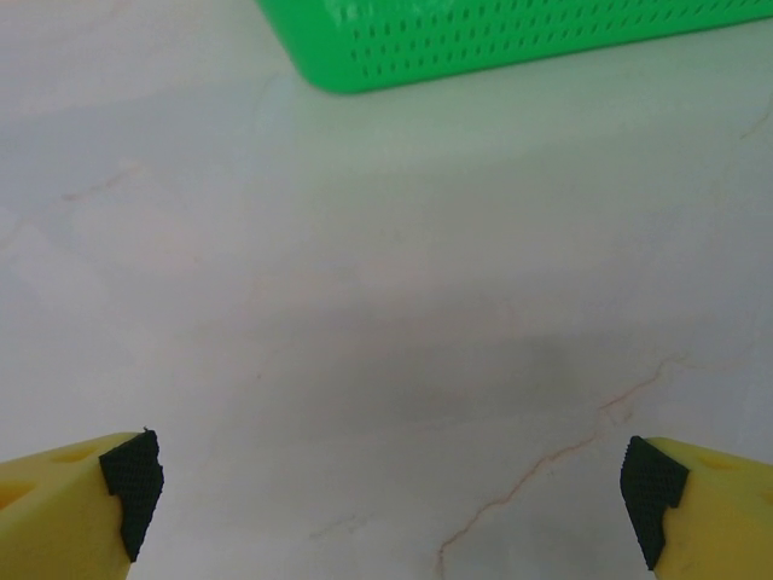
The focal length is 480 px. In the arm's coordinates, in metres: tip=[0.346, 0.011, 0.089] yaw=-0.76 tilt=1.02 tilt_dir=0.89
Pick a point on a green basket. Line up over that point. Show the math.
Green basket: at (483, 36)
Where the gripper would land: (418, 506)
Offset right in the image ~ 0.041 m
Offset up in the image ~ 0.208 m
Image right, in the arm's axes = (cos(yaw), sin(yaw)) = (cos(-0.76), sin(-0.76)) = (0.725, -0.689)
Image up, in the arm's axes = (-sin(yaw), cos(yaw)) = (0.689, 0.725)
Move = offset right * image right + offset up * image up = 0.041 * (0.725, -0.689) + 0.208 * (0.689, 0.725) = (0.173, 0.123) m
Goal = tip + move = (0.346, 0.011) + (0.173, 0.123) = (0.519, 0.134) m
Distance to move = sqrt(0.173**2 + 0.123**2) = 0.212 m
Lined up already (within 0.02 m)? 0.212 >= 0.02, so no
